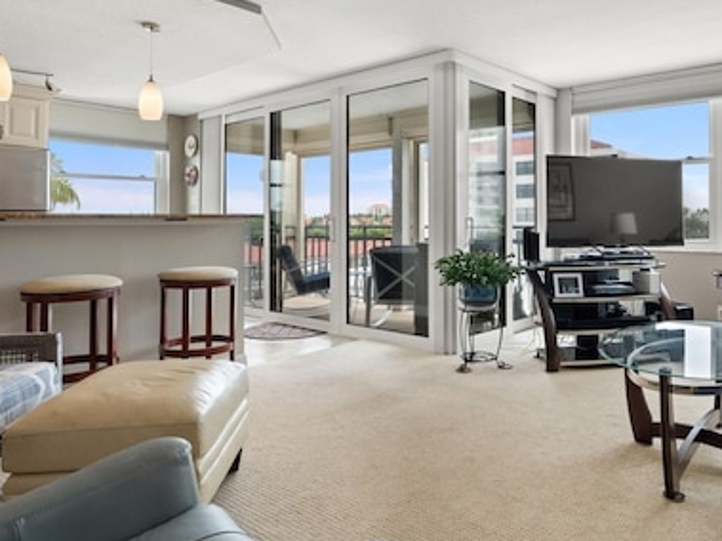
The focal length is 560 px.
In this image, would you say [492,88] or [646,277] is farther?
[492,88]

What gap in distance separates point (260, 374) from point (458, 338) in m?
1.48

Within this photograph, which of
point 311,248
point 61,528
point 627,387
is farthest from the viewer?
point 311,248

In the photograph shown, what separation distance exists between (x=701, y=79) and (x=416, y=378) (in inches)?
135

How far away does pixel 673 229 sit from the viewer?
4.12m

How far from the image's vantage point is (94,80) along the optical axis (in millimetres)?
5261

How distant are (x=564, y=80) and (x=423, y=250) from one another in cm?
211

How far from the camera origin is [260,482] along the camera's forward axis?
7.66 ft

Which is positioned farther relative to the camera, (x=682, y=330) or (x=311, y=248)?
(x=311, y=248)

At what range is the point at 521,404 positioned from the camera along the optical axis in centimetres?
308

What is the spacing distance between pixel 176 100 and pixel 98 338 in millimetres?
3471

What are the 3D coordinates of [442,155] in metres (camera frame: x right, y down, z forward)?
(0.66, -0.91, 4.32)

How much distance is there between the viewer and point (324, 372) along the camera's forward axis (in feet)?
12.9

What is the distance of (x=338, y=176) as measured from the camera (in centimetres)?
523

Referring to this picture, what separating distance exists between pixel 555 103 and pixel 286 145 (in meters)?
2.78

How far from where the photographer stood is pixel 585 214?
4.08 meters

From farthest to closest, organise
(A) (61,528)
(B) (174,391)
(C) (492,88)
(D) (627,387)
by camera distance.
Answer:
(C) (492,88), (D) (627,387), (B) (174,391), (A) (61,528)

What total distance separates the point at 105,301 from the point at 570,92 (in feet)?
14.0

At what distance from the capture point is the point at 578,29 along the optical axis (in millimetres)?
3559

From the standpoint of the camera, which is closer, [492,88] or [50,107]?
[492,88]

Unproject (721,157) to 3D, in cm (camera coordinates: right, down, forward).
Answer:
(304, -95, 428)

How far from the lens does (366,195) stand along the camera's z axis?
200 inches

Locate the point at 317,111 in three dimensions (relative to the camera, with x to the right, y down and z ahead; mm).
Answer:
(-394, -1548, 5476)
